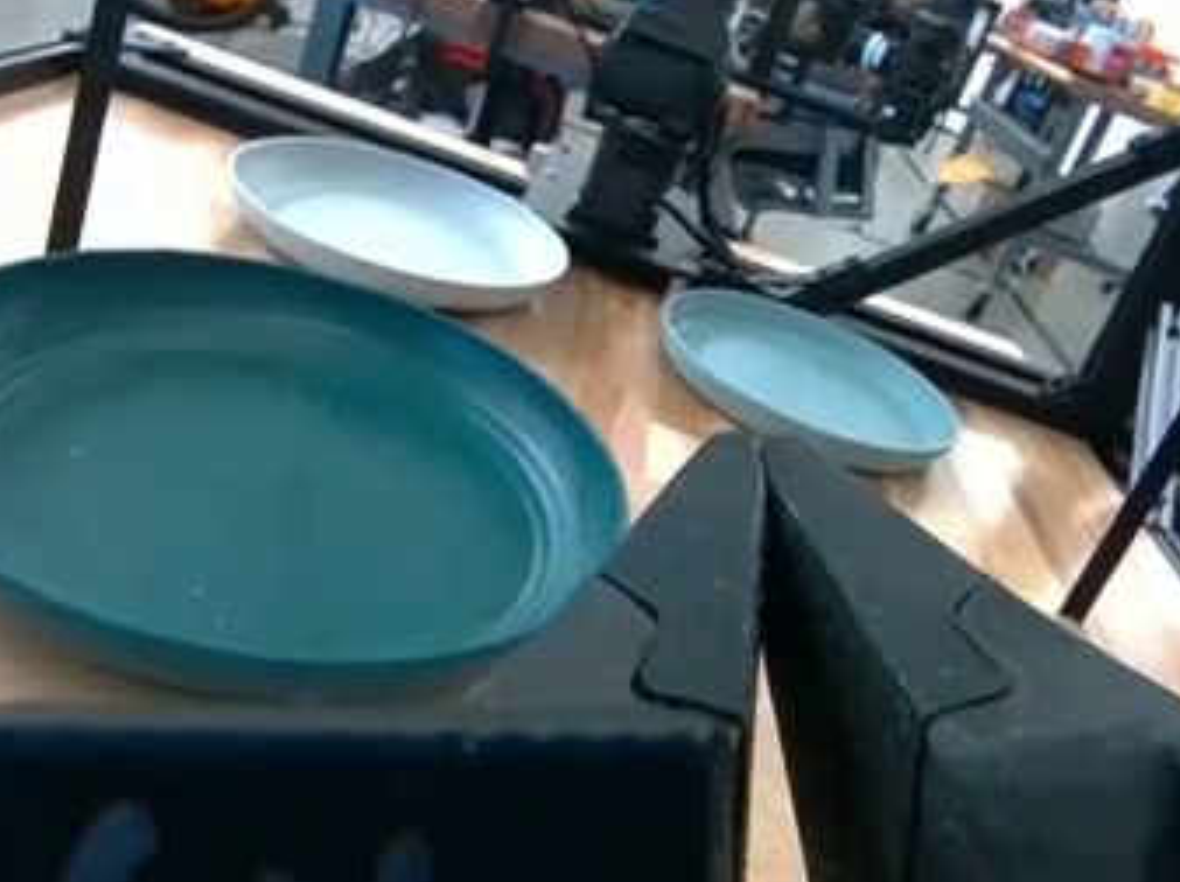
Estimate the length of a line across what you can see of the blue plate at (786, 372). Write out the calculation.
Actual span ~ 18.3 cm
Edges: (665, 329), (958, 437)
Span in the image = sqrt((958 - 665)**2 + (437 - 329)**2) = 312 px
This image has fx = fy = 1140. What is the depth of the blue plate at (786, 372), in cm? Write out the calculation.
Depth = focal length * actual span / span in the image = 1140 * 18.3 / 312 = 66.9 cm
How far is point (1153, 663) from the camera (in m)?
0.530
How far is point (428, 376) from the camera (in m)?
0.398
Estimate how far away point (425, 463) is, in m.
0.372
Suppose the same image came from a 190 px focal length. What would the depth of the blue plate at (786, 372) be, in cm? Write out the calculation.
Depth = focal length * actual span / span in the image = 190 * 18.3 / 312 = 11.1 cm
